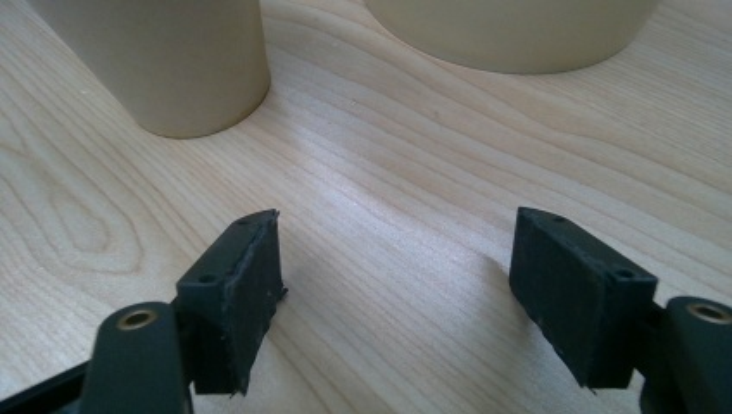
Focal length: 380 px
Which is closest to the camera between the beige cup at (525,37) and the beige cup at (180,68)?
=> The beige cup at (180,68).
